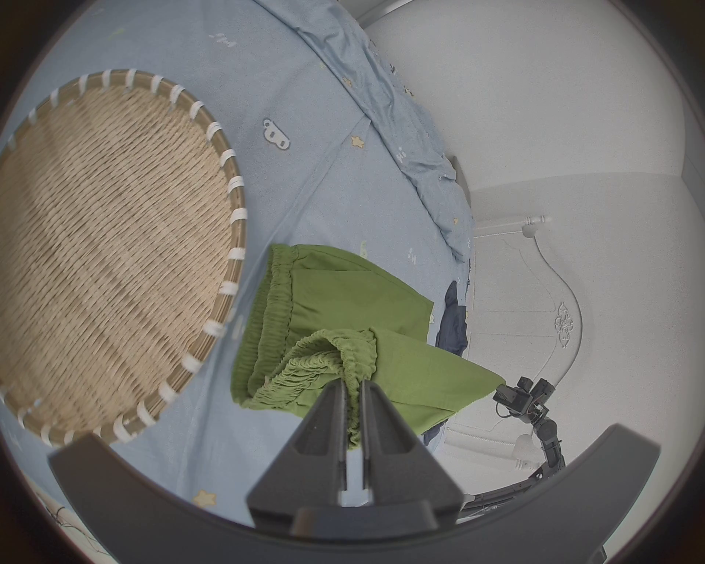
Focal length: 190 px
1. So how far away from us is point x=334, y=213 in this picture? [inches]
Approximately 11.5in
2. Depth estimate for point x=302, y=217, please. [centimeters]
Approximately 24.8cm
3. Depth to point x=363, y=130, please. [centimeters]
Approximately 36.2cm
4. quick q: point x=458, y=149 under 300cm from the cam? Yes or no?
Yes
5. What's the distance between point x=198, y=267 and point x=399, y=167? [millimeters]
Approximately 525mm
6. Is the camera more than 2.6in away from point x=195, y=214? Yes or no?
Yes
